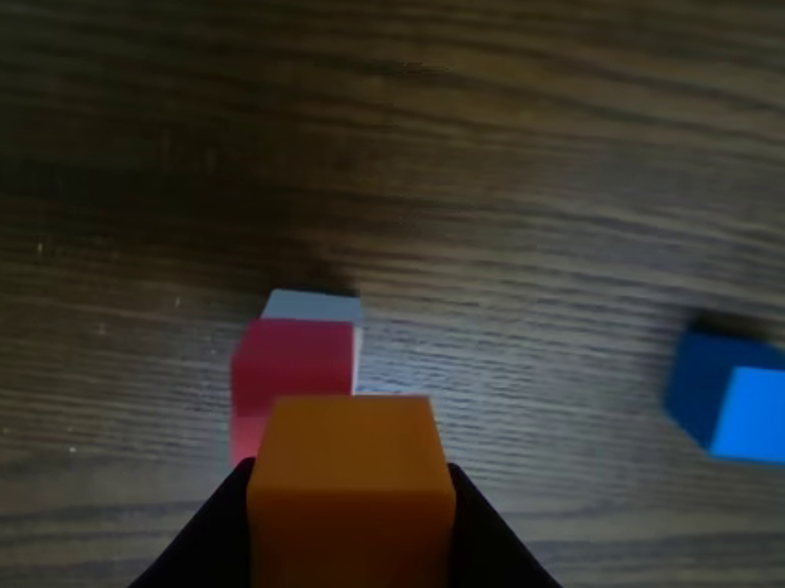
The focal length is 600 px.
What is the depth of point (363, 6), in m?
0.154
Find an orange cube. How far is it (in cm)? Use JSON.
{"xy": [353, 471], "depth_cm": 8.2}
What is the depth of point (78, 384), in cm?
18.1
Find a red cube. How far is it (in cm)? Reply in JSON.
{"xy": [296, 373], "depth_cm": 12.3}
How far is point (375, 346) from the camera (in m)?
0.177
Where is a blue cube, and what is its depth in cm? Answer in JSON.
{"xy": [752, 412], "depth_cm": 15.4}
